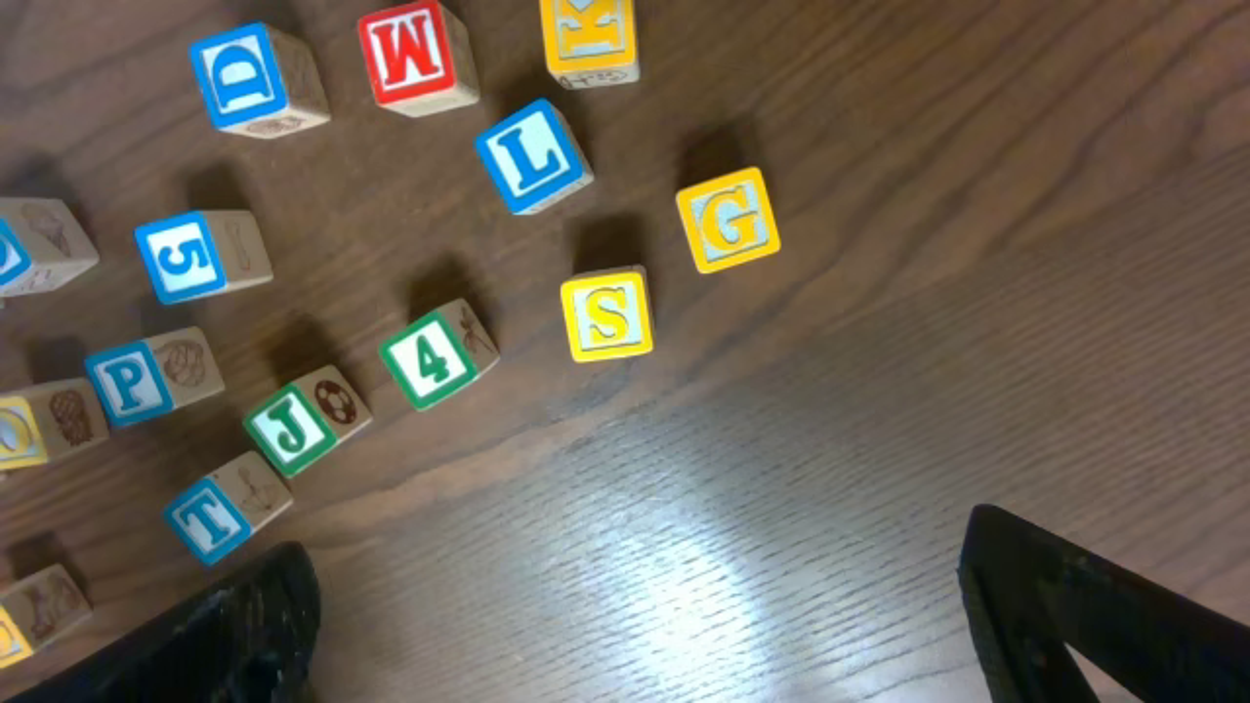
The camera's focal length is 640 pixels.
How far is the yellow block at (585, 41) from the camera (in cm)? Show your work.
Actual span ≈ 3.0 cm
Endpoints: (546, 45), (635, 37)
Apparent span = √((635 - 546)² + (45 - 37)²) = 89 px
Depth = focal length × actual span / apparent span = 640 × 3.0 / 89 = 21.6 cm
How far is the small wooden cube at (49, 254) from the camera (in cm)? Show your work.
Actual span ≈ 3.7 cm
Endpoints: (49, 200), (49, 289)
Apparent span = 289 - 200 = 89 px
Depth = focal length × actual span / apparent span = 640 × 3.7 / 89 = 26.6 cm
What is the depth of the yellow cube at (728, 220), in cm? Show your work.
Actual span ≈ 3.0 cm
Endpoints: (686, 234), (770, 208)
Apparent span = √((770 - 686)² + (234 - 208)²) = 88 px
Depth = focal length × actual span / apparent span = 640 × 3.0 / 88 = 21.8 cm
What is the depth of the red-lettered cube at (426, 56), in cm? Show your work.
Actual span ≈ 3.8 cm
Endpoints: (367, 72), (470, 46)
Apparent span = √((470 - 367)² + (72 - 46)²) = 106 px
Depth = focal length × actual span / apparent span = 640 × 3.8 / 106 = 22.9 cm
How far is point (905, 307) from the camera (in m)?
0.25
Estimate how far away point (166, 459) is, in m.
0.29
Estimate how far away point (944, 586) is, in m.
0.27
